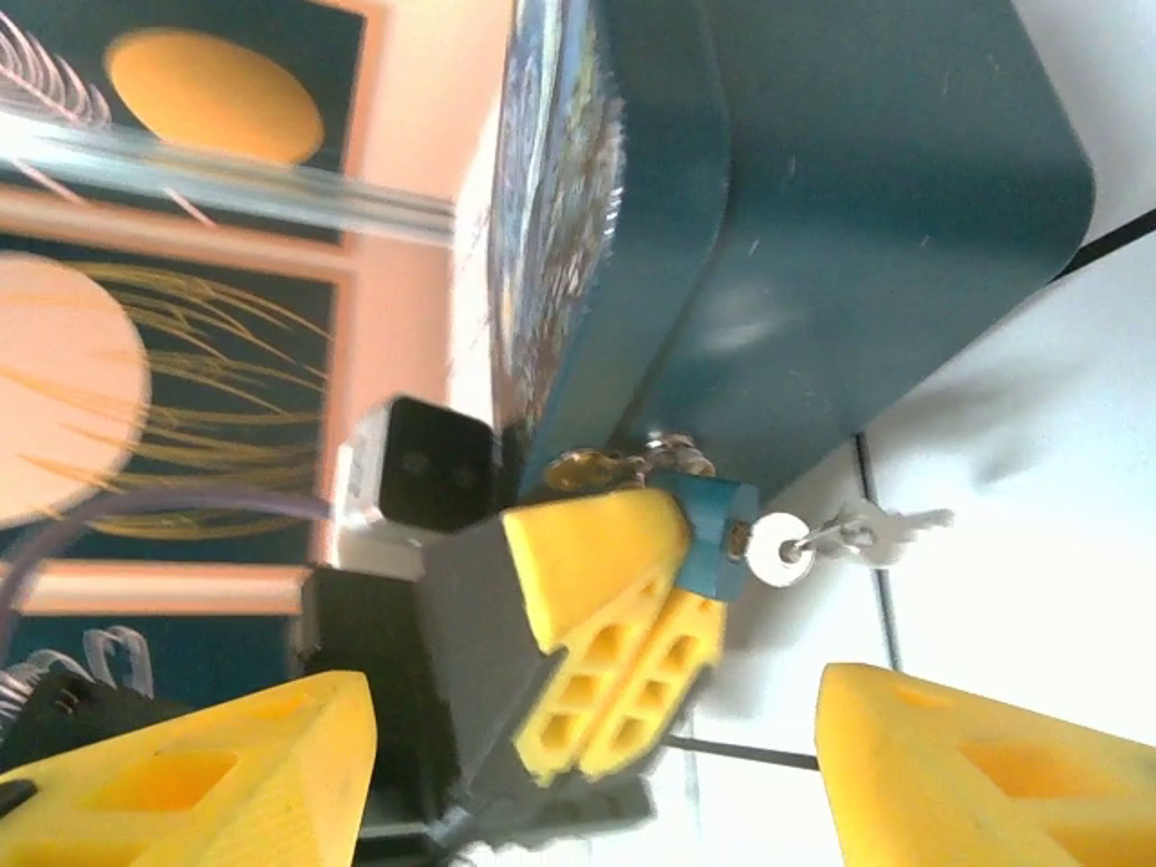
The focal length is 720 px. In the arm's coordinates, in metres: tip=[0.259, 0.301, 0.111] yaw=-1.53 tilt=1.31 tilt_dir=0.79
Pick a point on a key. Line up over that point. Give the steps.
Key: pixel (781, 551)
Going straight down, the gripper lands at: (1114, 688)
Gap right in the picture ≈ -0.023 m
Gap up in the picture ≈ 0.027 m
Picture right, in the arm's axes = (cos(yaw), sin(yaw)) = (cos(-1.53), sin(-1.53)) = (0.041, -0.999)
Picture up, in the arm's axes = (-sin(yaw), cos(yaw)) = (0.999, 0.041)
Move = gap right * picture right + gap up * picture up = -0.023 * (0.041, -0.999) + 0.027 * (0.999, 0.041) = (0.026, 0.024) m
Target = tip + move = (0.259, 0.301) + (0.026, 0.024) = (0.285, 0.325) m
Distance to move = sqrt(0.026^2 + 0.024^2) = 0.035 m
Lined up already (within 0.02 m)? 0.035 >= 0.02, so no
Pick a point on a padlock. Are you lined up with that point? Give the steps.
Padlock: pixel (717, 535)
Going straight down, the gripper lands at: (1114, 688)
Gap right in the picture ≈ -0.032 m
Gap up in the picture ≈ 0.031 m
Picture right, in the arm's axes = (cos(yaw), sin(yaw)) = (cos(-1.53), sin(-1.53)) = (0.041, -0.999)
Picture up, in the arm's axes = (-sin(yaw), cos(yaw)) = (0.999, 0.041)
Move = gap right * picture right + gap up * picture up = -0.032 * (0.041, -0.999) + 0.031 * (0.999, 0.041) = (0.030, 0.033) m
Target = tip + move = (0.259, 0.301) + (0.030, 0.033) = (0.289, 0.334) m
Distance to move = sqrt(0.030^2 + 0.033^2) = 0.045 m
Lined up (within 0.02 m)? 0.045 >= 0.02, so no
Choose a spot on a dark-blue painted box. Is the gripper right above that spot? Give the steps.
Dark-blue painted box: pixel (849, 217)
Going straight down, the gripper lands at: (1114, 688)
Gap right in the picture ≈ 0.032 m (measured parallel to the ground, though from here the point appears left of the landing spot)
Gap up in the picture ≈ 0.061 m
Picture right, in the arm's axes = (cos(yaw), sin(yaw)) = (cos(-1.53), sin(-1.53)) = (0.041, -0.999)
Picture up, in the arm's axes = (-sin(yaw), cos(yaw)) = (0.999, 0.041)
Move = gap right * picture right + gap up * picture up = 0.032 * (0.041, -0.999) + 0.061 * (0.999, 0.041) = (0.062, -0.029) m
Target = tip + move = (0.259, 0.301) + (0.062, -0.029) = (0.321, 0.272) m
Distance to move = sqrt(0.062^2 + (-0.029)^2) = 0.068 m
Lined up (within 0.02 m)? 0.068 >= 0.02, so no
